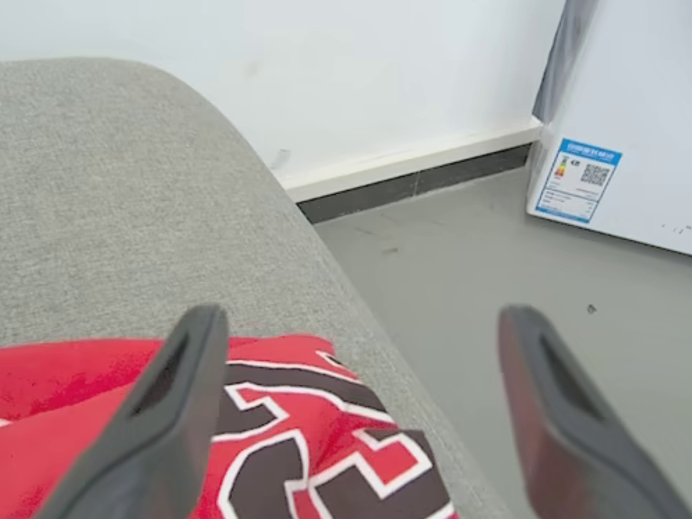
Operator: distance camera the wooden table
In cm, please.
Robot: I can't see the wooden table here.
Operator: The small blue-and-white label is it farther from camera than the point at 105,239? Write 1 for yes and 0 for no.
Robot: 1
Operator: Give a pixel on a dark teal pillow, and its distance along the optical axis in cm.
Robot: There isn't a dark teal pillow in this view.
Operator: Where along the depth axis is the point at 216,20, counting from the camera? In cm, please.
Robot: Approx. 64.3 cm.
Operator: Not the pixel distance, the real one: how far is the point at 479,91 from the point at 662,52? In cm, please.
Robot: Approx. 22.5 cm.
